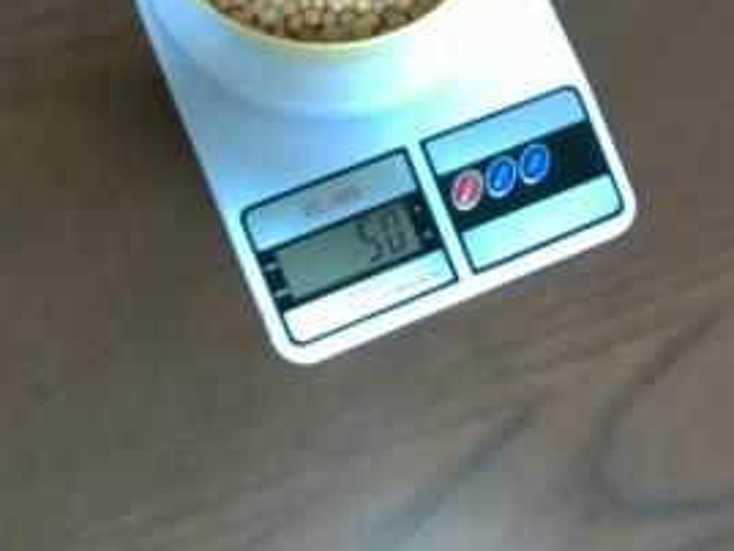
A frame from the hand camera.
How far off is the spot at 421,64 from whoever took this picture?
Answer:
about 326 millimetres
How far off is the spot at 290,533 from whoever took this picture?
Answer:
about 330 millimetres
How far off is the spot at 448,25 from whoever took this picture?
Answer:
about 329 millimetres
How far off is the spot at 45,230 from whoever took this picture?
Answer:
about 346 millimetres
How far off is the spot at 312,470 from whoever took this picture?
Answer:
about 335 millimetres
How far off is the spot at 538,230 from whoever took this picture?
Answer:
about 337 millimetres
